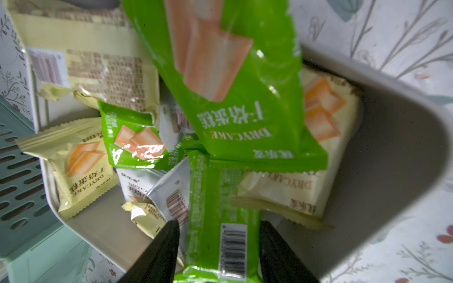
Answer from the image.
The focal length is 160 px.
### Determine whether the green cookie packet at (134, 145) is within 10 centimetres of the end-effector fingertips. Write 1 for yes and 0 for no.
1

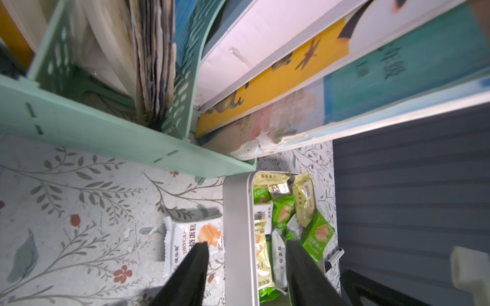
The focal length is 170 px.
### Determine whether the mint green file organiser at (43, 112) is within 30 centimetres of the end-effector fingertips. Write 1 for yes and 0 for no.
1

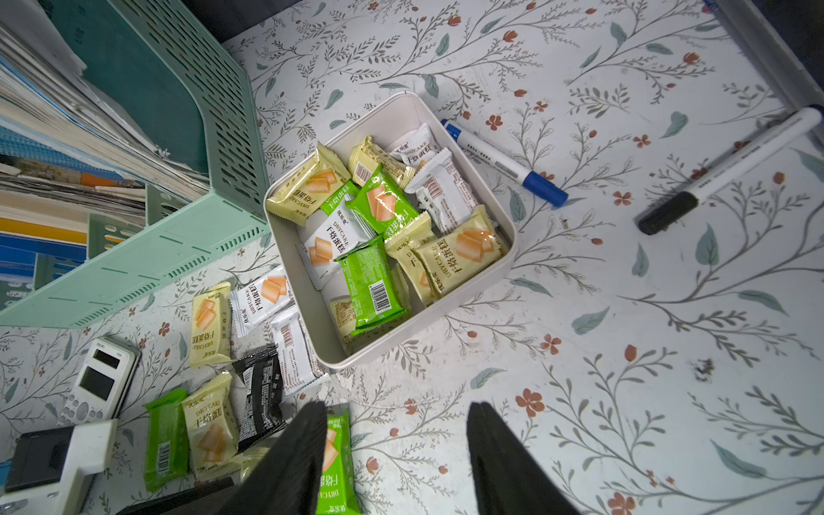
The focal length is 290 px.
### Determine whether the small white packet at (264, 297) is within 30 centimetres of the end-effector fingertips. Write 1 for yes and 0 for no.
1

